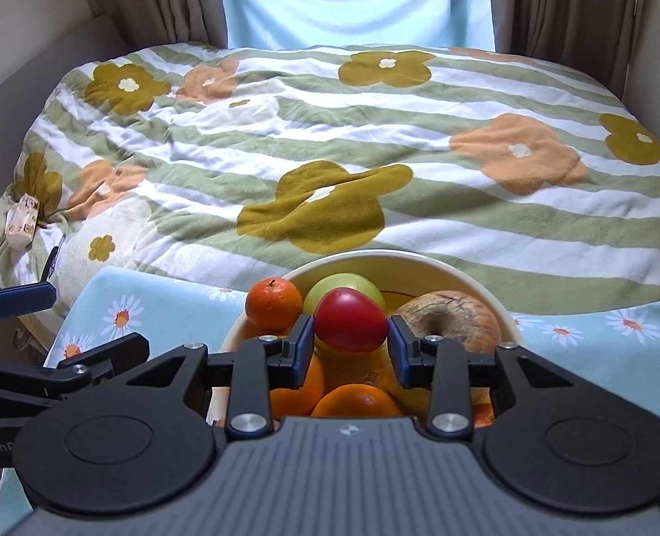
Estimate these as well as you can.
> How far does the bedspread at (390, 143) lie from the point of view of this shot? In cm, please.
Its depth is about 66 cm.
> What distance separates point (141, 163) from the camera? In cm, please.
The depth is 80 cm.
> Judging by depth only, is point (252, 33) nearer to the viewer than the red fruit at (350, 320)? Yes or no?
no
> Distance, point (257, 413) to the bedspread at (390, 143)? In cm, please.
roughly 67 cm
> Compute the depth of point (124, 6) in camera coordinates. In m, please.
It's 0.97 m away.
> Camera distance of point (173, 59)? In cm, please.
Around 107 cm.
